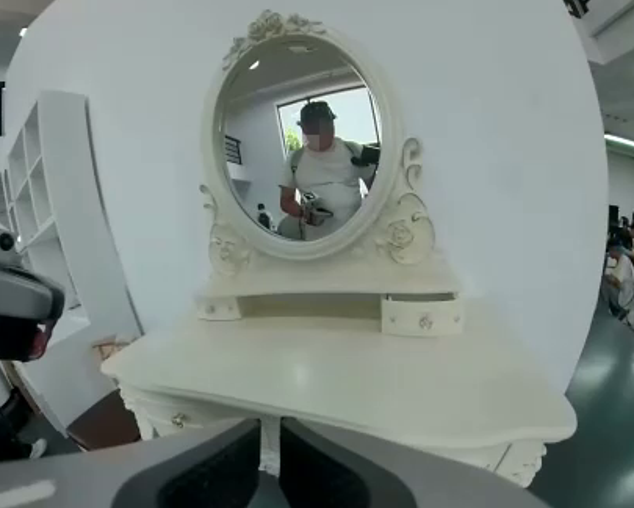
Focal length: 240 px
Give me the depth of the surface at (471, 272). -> 63.0 cm
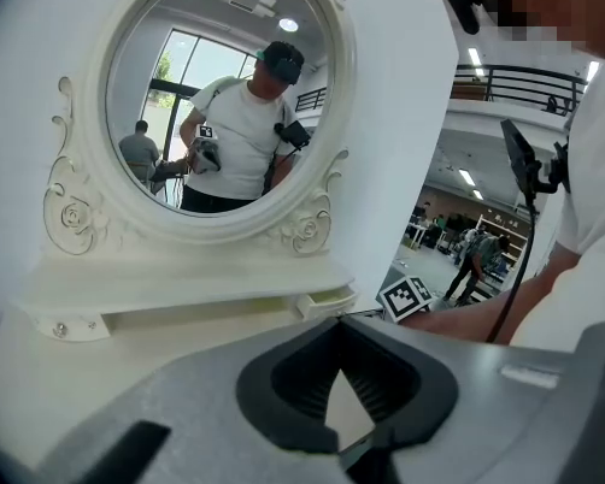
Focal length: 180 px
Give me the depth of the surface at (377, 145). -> 52.4 cm
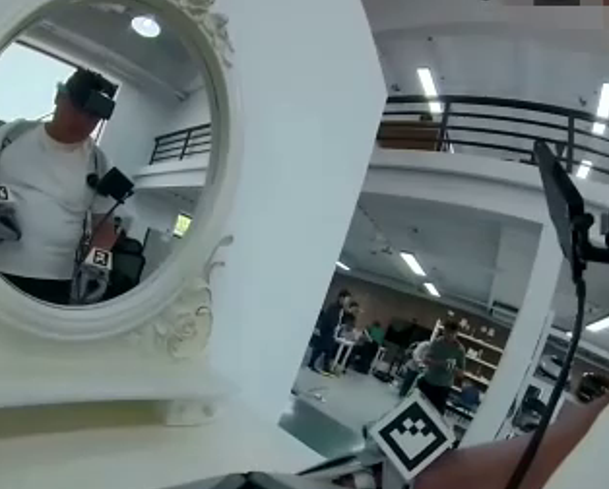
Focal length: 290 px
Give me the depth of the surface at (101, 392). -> 37.2 cm
